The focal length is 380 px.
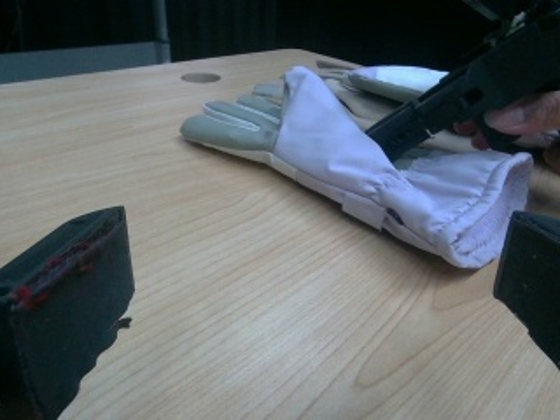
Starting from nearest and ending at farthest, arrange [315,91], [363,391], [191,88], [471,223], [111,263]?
[111,263]
[363,391]
[471,223]
[315,91]
[191,88]

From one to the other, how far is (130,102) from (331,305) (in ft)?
1.035

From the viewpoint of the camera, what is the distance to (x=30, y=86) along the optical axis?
1.340 feet

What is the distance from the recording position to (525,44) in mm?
186

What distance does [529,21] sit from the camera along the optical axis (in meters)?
0.194

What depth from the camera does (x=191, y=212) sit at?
229 mm

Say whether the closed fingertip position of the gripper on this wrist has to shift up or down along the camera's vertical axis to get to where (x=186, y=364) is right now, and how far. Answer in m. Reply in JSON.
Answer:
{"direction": "down", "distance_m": 0.051}

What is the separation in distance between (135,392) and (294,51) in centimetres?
62.4

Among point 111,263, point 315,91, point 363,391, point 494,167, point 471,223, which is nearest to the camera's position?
point 111,263

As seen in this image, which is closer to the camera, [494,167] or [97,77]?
[494,167]

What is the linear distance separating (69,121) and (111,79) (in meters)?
0.137

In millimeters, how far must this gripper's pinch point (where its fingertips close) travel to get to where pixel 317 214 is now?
123

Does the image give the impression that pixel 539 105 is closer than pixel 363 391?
No

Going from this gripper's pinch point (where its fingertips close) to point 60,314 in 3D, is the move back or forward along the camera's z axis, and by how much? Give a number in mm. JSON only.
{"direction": "back", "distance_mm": 51}

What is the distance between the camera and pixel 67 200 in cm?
23.1

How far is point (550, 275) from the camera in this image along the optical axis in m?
0.075

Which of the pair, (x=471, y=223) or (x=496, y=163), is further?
(x=496, y=163)

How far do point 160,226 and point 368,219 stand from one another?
11.9 cm

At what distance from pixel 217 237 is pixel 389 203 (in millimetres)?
95

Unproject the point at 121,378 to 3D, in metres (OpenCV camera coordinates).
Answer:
(-0.058, 0.062, 0.137)

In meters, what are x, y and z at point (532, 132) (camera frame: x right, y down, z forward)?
(0.138, -0.042, 0.206)

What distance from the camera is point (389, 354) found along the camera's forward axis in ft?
0.504

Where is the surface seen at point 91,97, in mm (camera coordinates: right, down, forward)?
(-195, -117, 392)

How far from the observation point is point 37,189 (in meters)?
0.239

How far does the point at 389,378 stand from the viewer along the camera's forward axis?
0.144 metres

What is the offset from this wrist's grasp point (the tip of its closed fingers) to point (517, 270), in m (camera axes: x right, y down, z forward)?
(0.044, 0.006, -0.029)
